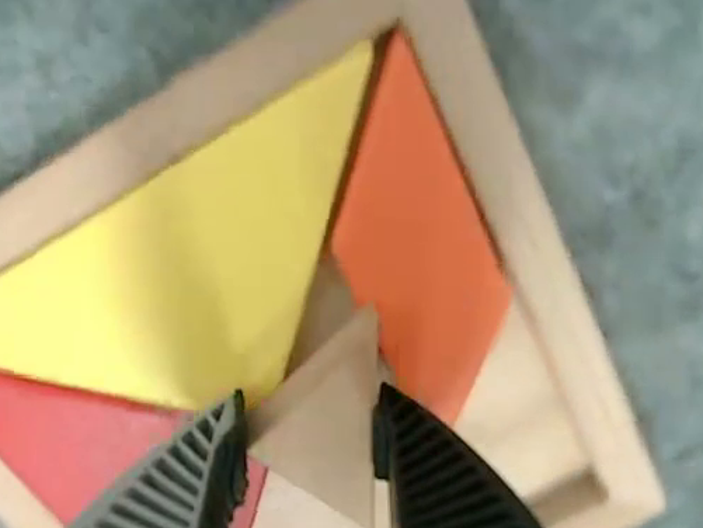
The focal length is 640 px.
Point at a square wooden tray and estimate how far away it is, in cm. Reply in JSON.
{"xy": [547, 416], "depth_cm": 12.6}
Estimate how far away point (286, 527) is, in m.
0.141
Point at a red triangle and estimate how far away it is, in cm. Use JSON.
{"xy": [65, 440], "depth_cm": 12.8}
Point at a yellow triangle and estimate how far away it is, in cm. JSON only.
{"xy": [164, 302], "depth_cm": 11.6}
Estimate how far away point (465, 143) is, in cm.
10.2
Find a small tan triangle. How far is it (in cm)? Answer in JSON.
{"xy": [310, 430], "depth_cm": 11.9}
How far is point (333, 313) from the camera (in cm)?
11.7
